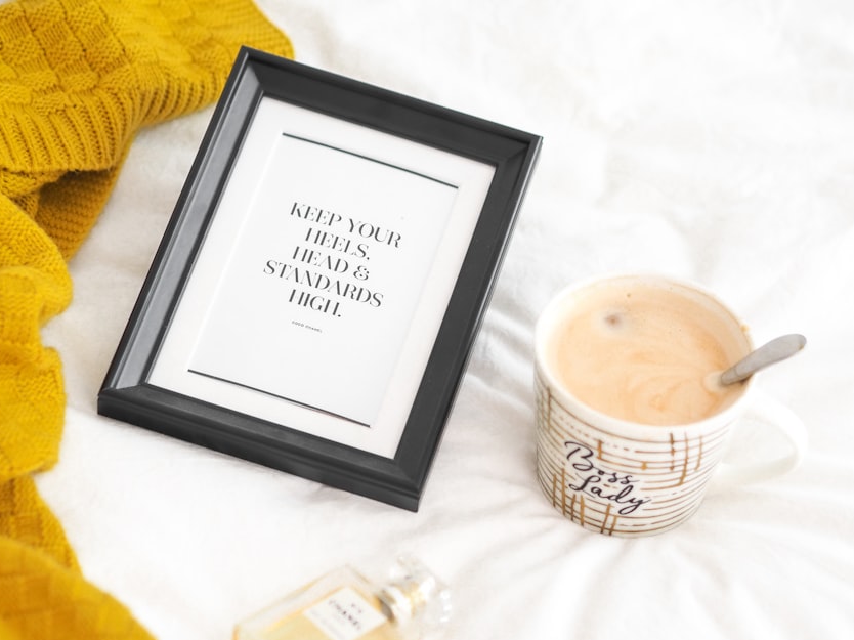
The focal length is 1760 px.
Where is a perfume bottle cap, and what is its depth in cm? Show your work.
Position in the image: (418, 594)
Edges: (392, 564), (443, 625)
Span in the image = sqrt((443 - 392)^2 + (625 - 564)^2) = 80 px
Physical span: about 3.2 cm
Depth = focal length * physical span / span in the image = 1760 * 3.2 / 80 = 70.4 cm
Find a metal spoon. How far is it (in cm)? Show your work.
Position in the image: (760, 359)
Edges: (708, 382), (805, 337)
Span in the image = sqrt((805 - 708)^2 + (382 - 337)^2) = 107 px
Physical span: about 4.2 cm
Depth = focal length * physical span / span in the image = 1760 * 4.2 / 107 = 69.1 cm
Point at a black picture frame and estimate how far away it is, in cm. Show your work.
Position in the image: (456, 309)
Edges: (226, 453), (422, 100)
Span in the image = sqrt((422 - 226)^2 + (453 - 100)^2) = 404 px
Physical span: about 17.5 cm
Depth = focal length * physical span / span in the image = 1760 * 17.5 / 404 = 76.2 cm
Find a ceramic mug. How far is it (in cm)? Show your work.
Position in the image: (647, 453)
Edges: (537, 445), (798, 419)
Span in the image = sqrt((798 - 537)^2 + (445 - 419)^2) = 262 px
Physical span: about 10.7 cm
Depth = focal length * physical span / span in the image = 1760 * 10.7 / 262 = 71.9 cm
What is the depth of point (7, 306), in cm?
73.7
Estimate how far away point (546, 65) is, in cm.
89.8
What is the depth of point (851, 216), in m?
0.859
